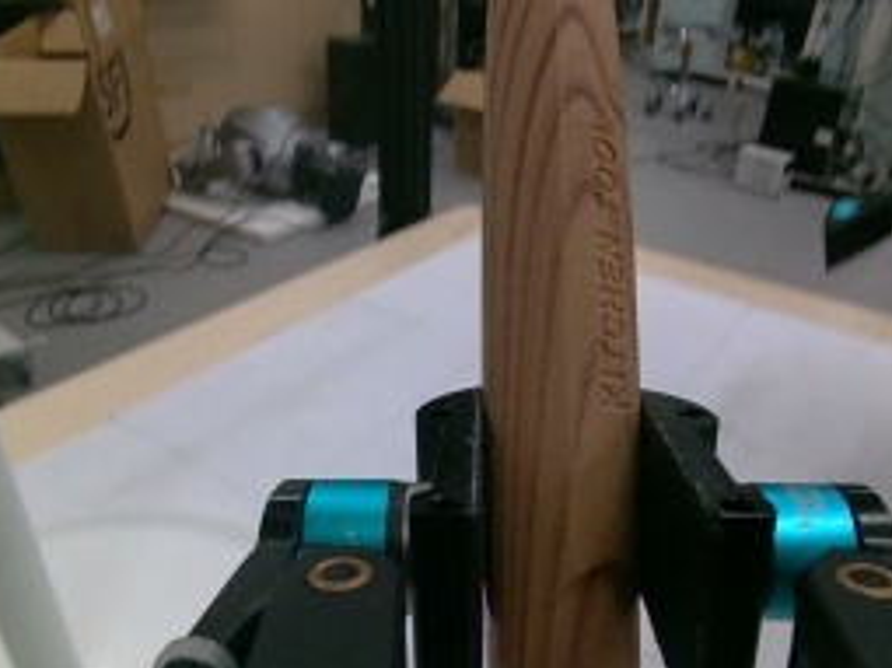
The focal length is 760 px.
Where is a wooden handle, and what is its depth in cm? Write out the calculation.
Position in the image: (561, 257)
Edge pixels: (487, 344), (634, 344)
Apparent span = 634 - 487 = 147 px
Actual span ≈ 1.9 cm
Distance = focal length · actual span / apparent span = 760 · 1.9 / 147 = 9.8 cm
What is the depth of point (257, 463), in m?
0.405
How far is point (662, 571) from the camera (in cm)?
8.6
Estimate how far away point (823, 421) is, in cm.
47.7
